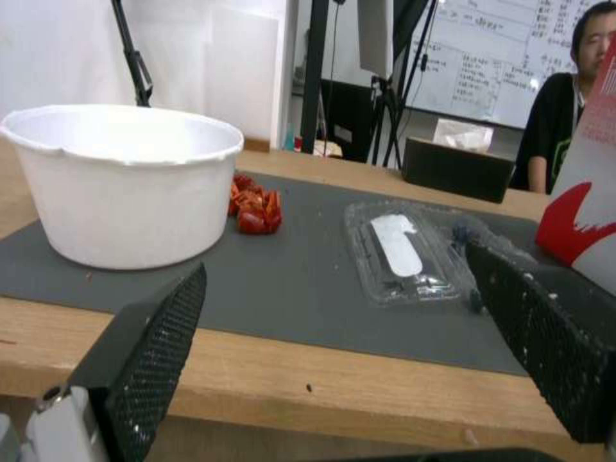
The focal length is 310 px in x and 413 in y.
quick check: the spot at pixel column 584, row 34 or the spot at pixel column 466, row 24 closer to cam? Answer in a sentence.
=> The spot at pixel column 584, row 34 is closest.
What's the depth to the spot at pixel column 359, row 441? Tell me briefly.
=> Close to 22.3 cm.
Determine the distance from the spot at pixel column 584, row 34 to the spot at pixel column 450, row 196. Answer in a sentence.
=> My estimate is 150.8 cm.
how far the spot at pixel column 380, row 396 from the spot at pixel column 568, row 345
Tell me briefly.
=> Roughly 16.9 cm in a straight line.
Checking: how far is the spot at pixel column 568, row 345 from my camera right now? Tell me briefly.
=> About 7.3 cm.
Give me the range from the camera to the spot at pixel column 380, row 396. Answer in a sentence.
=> The camera is 22.7 cm from the spot at pixel column 380, row 396.
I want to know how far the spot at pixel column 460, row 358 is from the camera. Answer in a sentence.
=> The camera is 27.3 cm from the spot at pixel column 460, row 358.
